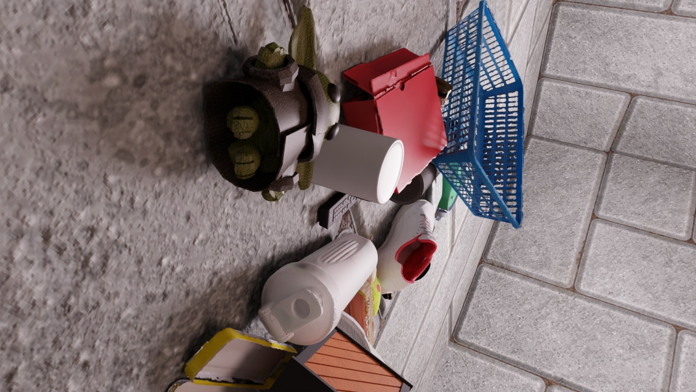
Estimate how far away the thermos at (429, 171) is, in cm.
91.6
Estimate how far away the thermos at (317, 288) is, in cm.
64.0
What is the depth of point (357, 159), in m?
0.571
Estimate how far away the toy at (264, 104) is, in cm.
44.3
